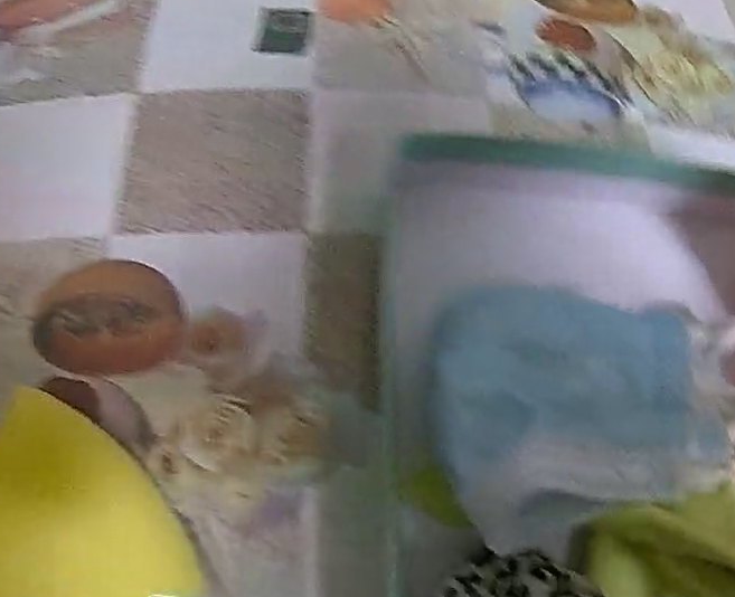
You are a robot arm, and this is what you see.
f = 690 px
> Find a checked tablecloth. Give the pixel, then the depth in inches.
(236, 186), 9 in
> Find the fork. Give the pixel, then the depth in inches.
I can't answer that: there isn't a fork in the photo.
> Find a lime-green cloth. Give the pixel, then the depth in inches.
(681, 555), 7 in
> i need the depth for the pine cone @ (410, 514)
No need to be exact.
The camera can't see the pine cone from here.
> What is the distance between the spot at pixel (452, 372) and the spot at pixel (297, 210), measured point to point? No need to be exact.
3 in
